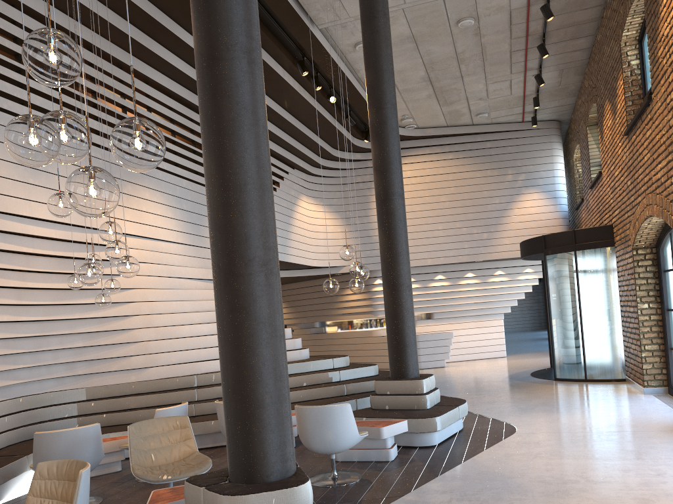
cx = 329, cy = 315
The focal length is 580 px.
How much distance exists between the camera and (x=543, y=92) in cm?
1283

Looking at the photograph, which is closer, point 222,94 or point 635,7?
point 222,94

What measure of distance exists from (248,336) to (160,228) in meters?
5.86

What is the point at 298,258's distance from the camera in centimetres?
1369

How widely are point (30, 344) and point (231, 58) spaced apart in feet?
16.7

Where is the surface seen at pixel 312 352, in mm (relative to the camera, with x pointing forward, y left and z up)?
(17906, 533, -1180)

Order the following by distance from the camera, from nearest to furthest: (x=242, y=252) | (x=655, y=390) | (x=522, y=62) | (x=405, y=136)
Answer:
(x=242, y=252), (x=655, y=390), (x=522, y=62), (x=405, y=136)

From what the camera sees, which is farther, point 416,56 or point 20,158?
point 416,56

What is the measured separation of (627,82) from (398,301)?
15.8ft

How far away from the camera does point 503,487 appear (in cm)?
488

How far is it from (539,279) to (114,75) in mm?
26766

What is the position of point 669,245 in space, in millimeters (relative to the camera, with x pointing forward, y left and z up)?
(8133, -4767, 977)

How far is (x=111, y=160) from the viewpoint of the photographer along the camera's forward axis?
24.5ft

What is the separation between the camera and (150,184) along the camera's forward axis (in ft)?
27.1

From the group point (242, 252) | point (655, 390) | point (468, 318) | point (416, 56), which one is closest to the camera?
point (242, 252)

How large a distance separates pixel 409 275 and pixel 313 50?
458 cm

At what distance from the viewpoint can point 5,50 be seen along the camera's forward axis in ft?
20.3

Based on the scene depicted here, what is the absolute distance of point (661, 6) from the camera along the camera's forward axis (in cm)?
622

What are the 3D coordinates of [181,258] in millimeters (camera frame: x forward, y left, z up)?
(8885, 2270, 866)

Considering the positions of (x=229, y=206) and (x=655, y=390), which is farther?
(x=655, y=390)

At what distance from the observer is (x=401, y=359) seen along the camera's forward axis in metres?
7.28

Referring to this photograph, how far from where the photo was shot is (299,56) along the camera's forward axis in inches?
393

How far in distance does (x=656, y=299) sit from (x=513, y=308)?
22.9m
